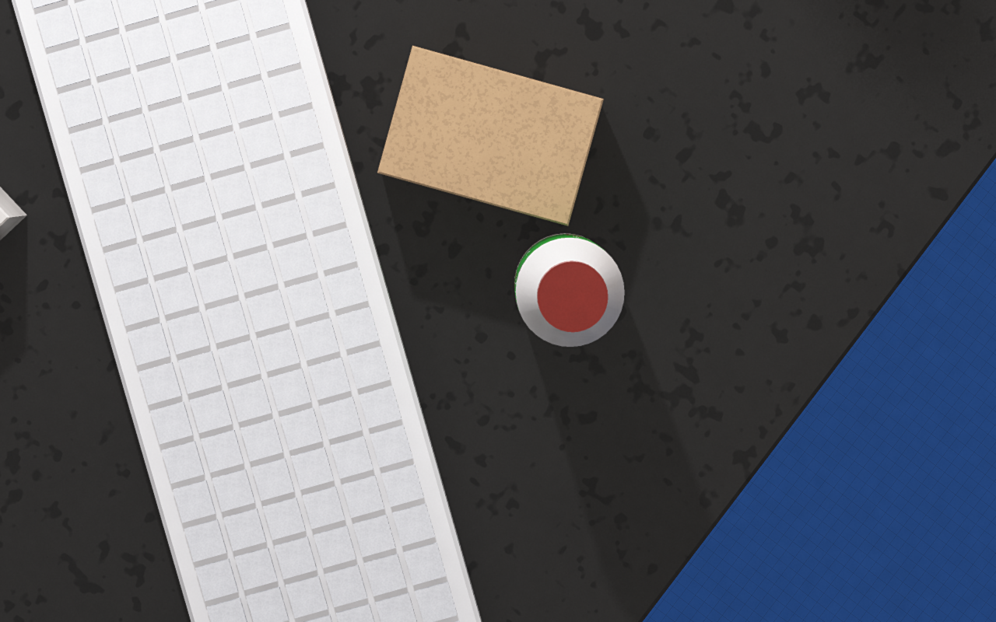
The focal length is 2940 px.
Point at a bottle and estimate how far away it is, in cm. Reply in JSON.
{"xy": [568, 290], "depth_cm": 124.4}
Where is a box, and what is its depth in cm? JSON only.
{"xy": [490, 135], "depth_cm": 132.2}
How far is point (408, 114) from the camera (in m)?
1.321
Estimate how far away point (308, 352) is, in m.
1.358
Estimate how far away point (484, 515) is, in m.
1.379
